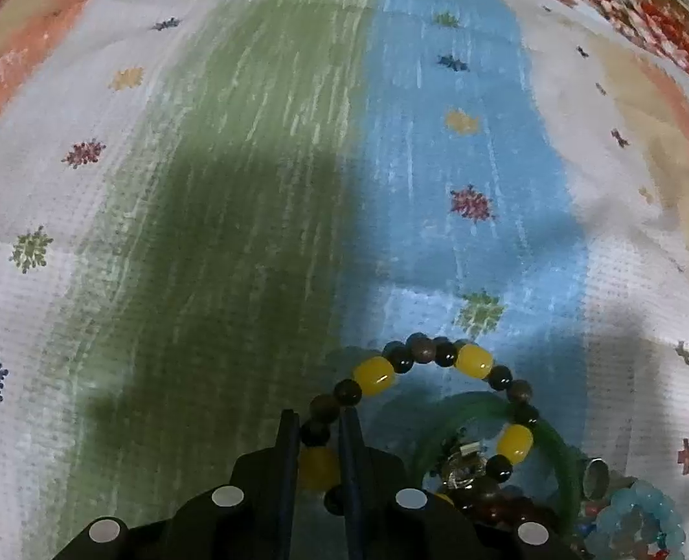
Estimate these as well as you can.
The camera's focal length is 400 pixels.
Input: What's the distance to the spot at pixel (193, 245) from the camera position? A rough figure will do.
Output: 0.15 m
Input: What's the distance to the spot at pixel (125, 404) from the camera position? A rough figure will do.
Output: 0.12 m
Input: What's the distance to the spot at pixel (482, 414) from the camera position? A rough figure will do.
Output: 0.14 m
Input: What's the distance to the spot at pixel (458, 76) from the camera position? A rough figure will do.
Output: 0.22 m
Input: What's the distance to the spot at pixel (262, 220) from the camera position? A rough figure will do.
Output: 0.16 m
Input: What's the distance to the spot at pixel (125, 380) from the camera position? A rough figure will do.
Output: 0.12 m
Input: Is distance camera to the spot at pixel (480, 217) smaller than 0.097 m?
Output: no
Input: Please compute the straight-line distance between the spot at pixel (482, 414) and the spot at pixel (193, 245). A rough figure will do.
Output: 0.13 m
